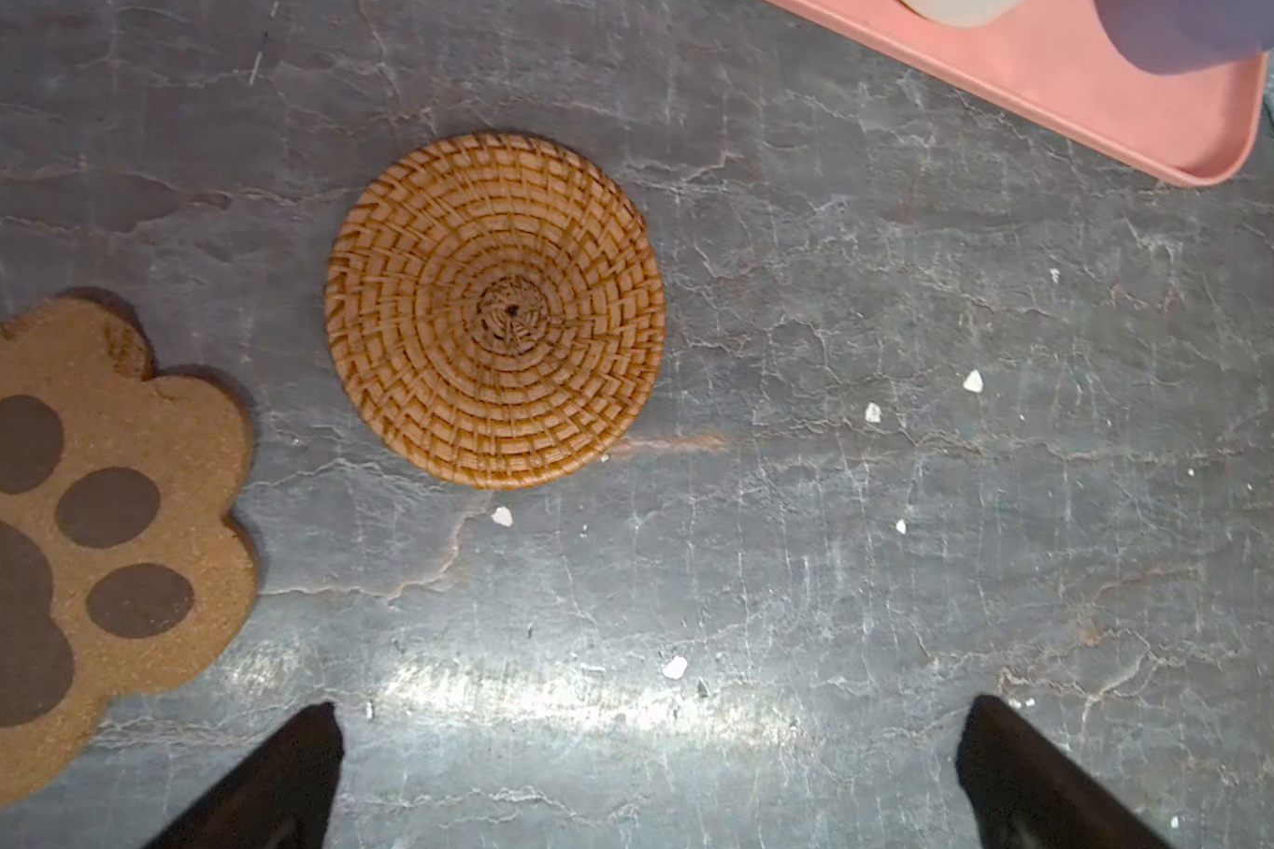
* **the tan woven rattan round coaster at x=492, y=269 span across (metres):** 0.11
